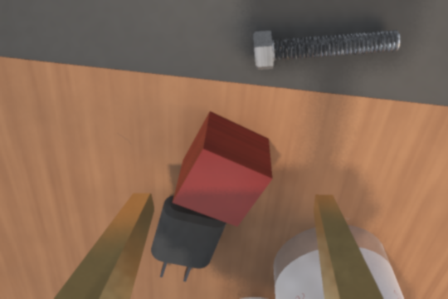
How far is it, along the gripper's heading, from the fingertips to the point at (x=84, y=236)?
1.1 in more.

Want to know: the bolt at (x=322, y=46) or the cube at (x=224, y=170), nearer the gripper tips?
the cube

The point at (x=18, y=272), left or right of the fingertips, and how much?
5.0 in left or so.

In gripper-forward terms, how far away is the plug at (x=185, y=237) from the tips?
Around 0.6 in to go.

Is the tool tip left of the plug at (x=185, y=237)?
Nope.

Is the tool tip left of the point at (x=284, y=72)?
Yep.

